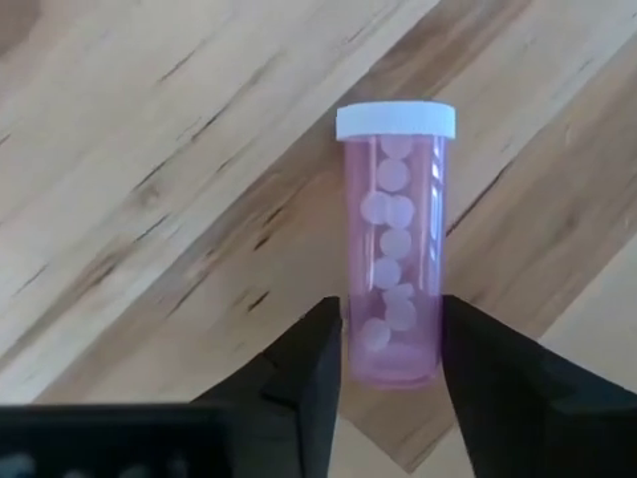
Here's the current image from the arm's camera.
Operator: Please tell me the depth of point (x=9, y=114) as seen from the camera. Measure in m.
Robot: 0.103 m.
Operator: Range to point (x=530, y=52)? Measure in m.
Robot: 0.112 m.
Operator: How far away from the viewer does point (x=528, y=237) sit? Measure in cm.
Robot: 11.8 cm.
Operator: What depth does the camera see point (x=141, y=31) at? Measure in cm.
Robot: 10.3 cm.
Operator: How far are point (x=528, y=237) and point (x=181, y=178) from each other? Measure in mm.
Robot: 95 mm.
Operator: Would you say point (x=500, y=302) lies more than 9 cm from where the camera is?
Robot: Yes.
